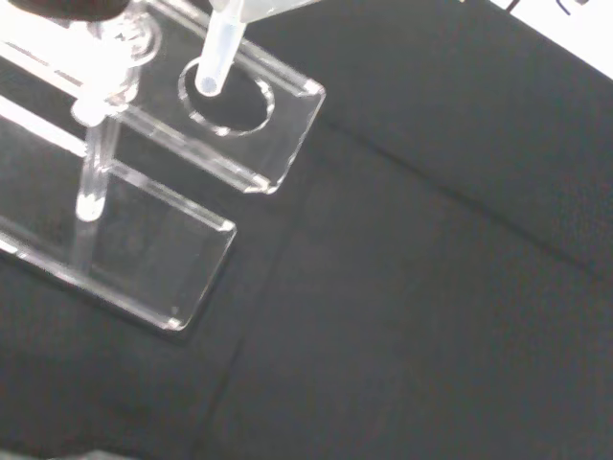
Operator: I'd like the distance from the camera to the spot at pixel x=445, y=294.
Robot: 529 millimetres.
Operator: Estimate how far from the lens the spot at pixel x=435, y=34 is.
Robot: 691 millimetres.
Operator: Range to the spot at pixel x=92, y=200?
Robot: 399 millimetres.
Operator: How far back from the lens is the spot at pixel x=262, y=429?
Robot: 410 millimetres.
